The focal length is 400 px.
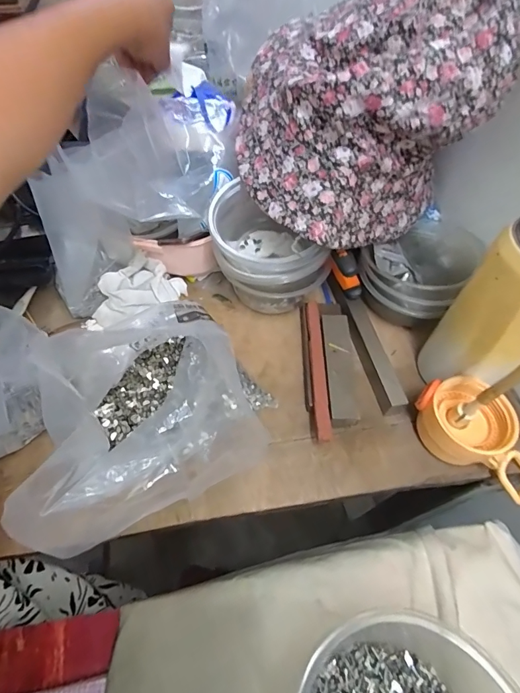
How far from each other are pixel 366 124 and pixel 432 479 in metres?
0.293

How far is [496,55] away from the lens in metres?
0.274

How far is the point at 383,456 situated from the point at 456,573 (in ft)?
0.330

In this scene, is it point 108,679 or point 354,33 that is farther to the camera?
point 354,33

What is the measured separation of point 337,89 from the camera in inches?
10.89

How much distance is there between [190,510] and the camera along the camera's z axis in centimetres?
33.2

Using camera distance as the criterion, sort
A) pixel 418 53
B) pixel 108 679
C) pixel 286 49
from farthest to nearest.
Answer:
pixel 286 49, pixel 108 679, pixel 418 53

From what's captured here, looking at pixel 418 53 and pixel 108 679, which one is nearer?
pixel 418 53

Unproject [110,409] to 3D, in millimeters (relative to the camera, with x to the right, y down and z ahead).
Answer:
(-132, 55, 345)

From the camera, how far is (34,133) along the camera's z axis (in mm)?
253

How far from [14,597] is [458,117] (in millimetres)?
510

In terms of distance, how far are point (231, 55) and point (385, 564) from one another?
652 mm

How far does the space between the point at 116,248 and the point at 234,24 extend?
387 mm

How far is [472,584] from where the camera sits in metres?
0.341

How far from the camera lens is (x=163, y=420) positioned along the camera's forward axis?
1.062 feet

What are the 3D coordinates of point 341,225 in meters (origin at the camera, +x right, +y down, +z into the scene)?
(0.069, -0.104, 0.337)

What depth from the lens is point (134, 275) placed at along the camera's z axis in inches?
16.56

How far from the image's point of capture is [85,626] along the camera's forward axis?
12.34 inches

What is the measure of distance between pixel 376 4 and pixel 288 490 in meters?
0.408

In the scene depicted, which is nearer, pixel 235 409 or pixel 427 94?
pixel 427 94

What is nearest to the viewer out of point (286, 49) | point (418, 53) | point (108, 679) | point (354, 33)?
point (418, 53)

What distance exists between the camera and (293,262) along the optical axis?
34.4 centimetres

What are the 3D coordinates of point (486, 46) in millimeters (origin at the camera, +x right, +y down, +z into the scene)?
(154, -205, 266)
